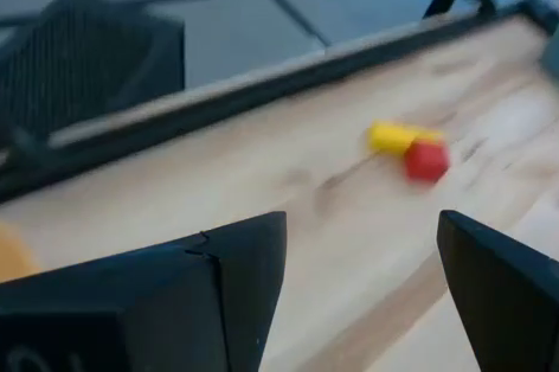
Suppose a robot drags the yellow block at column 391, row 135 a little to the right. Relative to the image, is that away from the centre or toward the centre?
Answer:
away from the centre
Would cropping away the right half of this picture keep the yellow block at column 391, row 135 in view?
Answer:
no
